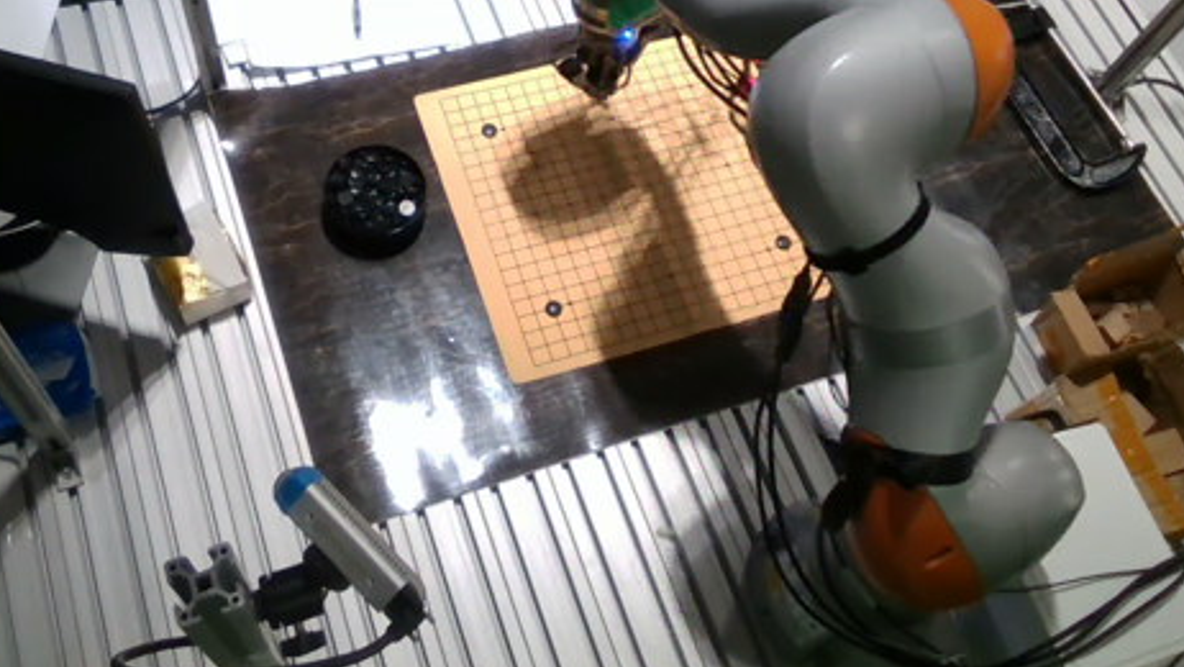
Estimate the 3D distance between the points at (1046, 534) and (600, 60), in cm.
72.1
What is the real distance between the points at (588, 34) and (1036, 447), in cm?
65.9
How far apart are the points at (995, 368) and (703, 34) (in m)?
0.368
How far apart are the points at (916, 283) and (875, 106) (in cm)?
14.8
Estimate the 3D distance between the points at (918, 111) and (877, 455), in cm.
29.0
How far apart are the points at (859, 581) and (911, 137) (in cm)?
38.5
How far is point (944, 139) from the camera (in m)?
0.876
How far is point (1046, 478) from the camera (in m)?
0.988
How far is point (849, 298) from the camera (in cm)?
94.7
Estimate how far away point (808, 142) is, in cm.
85.3
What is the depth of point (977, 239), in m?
0.915
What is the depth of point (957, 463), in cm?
93.4
